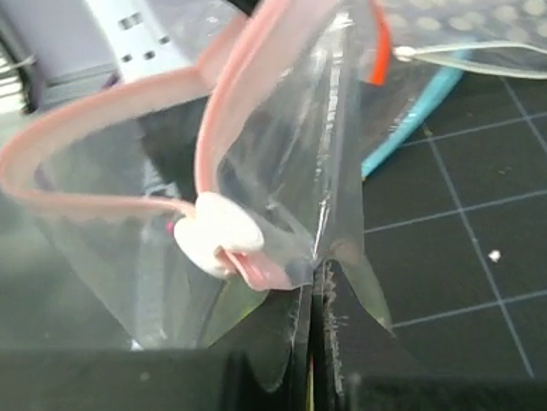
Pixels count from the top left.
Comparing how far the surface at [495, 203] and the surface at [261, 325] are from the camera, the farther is the surface at [495, 203].
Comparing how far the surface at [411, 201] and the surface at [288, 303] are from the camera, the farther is the surface at [411, 201].
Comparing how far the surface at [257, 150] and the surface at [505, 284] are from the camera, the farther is the surface at [505, 284].
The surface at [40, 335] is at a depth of 53.9 centimetres.
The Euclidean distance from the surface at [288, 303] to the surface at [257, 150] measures 4.7 centimetres.
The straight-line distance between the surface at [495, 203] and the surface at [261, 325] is 47.4 centimetres.
